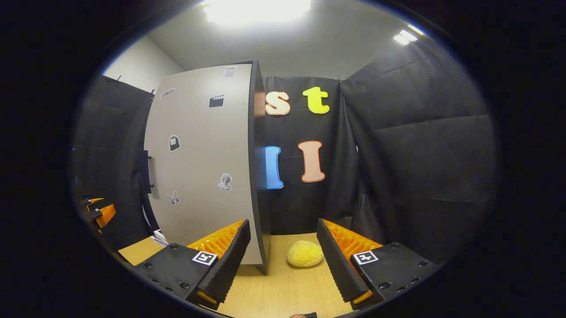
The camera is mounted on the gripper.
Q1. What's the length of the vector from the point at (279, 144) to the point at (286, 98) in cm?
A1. Around 40.9 centimetres.

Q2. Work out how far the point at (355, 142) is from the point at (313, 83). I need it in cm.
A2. Around 65.6 centimetres.

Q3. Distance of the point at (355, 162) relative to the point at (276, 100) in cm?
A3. Around 75.8 centimetres.

